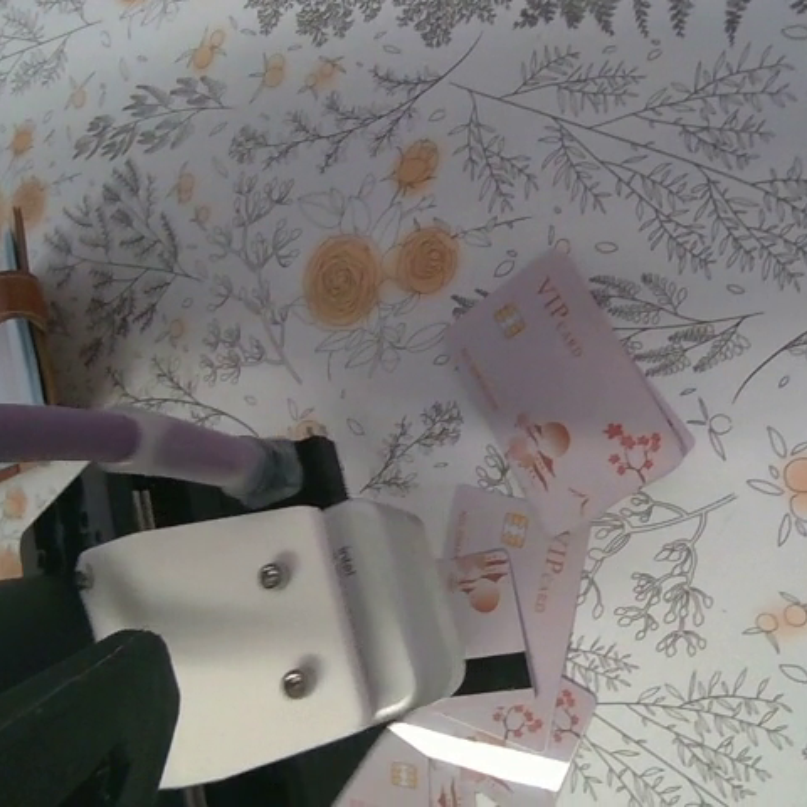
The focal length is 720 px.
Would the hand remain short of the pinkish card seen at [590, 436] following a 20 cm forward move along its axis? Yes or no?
no
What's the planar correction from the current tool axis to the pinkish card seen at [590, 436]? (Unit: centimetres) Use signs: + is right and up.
(2.6, -4.4)
